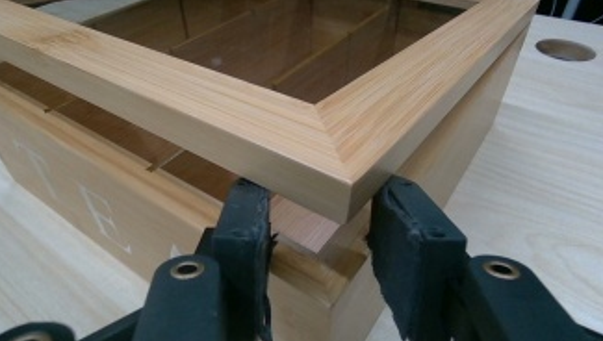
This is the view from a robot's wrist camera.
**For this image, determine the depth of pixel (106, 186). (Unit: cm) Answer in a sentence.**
It's 15.1 centimetres away.

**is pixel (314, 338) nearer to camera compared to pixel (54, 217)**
yes

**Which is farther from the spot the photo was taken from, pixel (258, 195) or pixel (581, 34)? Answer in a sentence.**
Pixel (581, 34), it's more distant.

